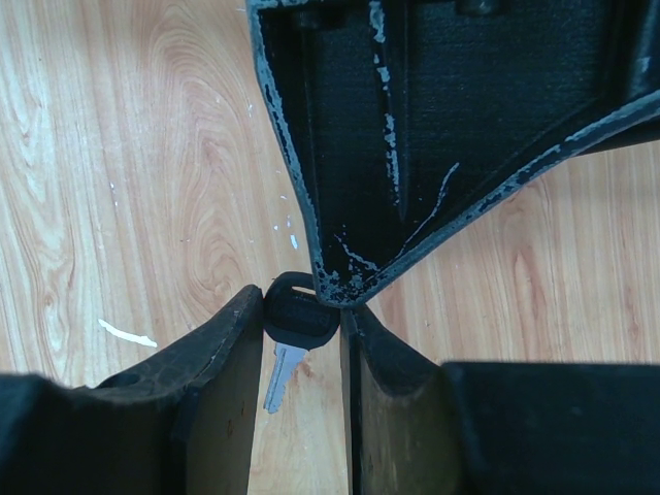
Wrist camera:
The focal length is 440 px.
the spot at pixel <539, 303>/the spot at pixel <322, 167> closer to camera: the spot at pixel <322, 167>
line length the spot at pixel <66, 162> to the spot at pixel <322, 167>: 194 millimetres
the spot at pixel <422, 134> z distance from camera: 86 millimetres
